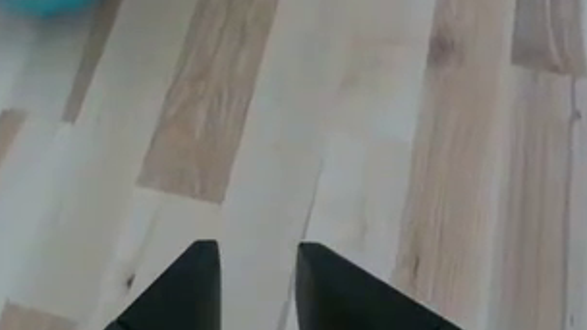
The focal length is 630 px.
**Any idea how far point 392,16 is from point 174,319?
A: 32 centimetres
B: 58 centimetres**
A

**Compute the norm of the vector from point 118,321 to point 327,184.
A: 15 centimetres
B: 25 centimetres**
B

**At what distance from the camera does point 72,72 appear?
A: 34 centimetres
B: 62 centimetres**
A

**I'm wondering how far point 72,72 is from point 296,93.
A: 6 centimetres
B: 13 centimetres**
B

